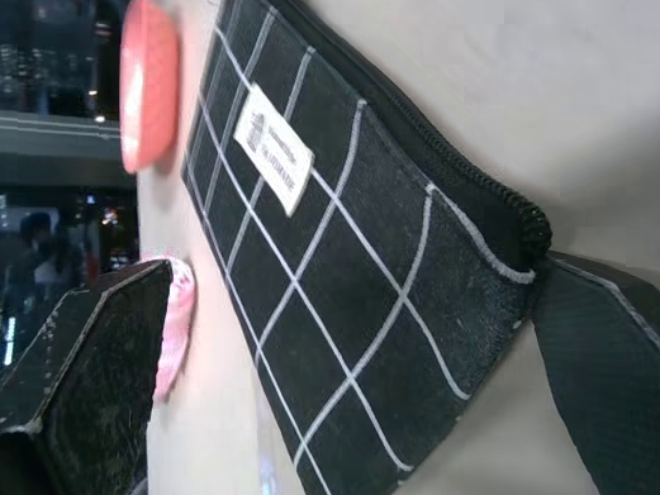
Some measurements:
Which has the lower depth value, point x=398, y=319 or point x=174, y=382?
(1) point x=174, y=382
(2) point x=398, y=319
2

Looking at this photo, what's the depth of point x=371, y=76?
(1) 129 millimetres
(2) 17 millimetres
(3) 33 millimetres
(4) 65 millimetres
1

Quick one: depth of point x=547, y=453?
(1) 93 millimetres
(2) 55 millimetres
1

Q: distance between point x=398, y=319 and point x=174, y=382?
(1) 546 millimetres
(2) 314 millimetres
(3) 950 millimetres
2

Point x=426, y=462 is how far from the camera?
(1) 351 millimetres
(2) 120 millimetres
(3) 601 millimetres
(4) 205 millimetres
2

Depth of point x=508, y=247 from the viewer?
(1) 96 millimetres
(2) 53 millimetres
1

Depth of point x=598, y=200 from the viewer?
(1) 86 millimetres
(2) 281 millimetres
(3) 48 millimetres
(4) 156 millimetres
1

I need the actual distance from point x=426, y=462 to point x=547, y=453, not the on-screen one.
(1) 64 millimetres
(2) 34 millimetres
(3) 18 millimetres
2

